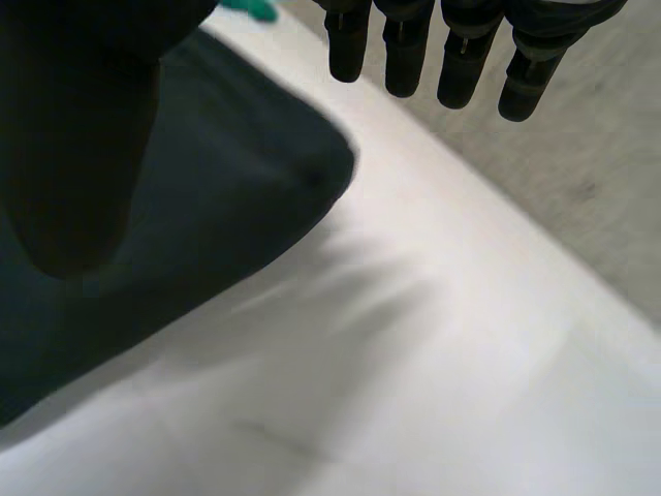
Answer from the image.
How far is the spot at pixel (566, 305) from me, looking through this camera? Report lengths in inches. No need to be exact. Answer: around 16 in
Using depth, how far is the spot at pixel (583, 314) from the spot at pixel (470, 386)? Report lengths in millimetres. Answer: around 238 mm
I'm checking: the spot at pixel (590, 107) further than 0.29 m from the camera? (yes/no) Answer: yes
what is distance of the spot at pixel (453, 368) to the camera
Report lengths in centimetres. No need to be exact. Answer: around 24 cm
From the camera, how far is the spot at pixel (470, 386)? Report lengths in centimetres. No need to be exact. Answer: around 24 cm
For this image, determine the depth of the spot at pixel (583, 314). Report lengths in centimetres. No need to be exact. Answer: around 40 cm
